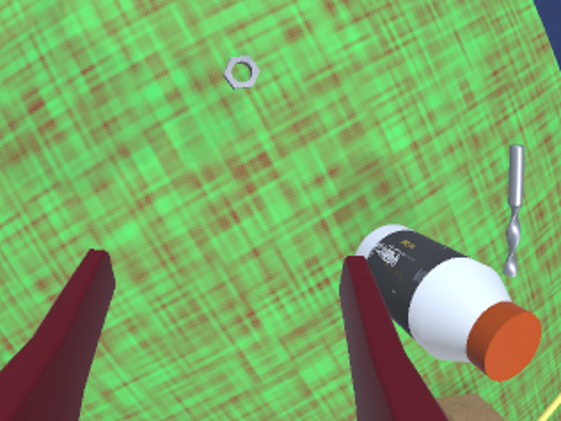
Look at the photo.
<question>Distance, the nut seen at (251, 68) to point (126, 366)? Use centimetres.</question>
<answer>18.3 centimetres</answer>
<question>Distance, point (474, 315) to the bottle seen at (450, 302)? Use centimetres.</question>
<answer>1.3 centimetres</answer>
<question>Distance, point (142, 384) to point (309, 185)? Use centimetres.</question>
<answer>15.4 centimetres</answer>
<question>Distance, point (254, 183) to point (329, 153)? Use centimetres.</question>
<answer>4.4 centimetres</answer>
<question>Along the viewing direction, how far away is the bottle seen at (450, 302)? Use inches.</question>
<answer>6.7 inches</answer>
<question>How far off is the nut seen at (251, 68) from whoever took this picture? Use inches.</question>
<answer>8.4 inches</answer>
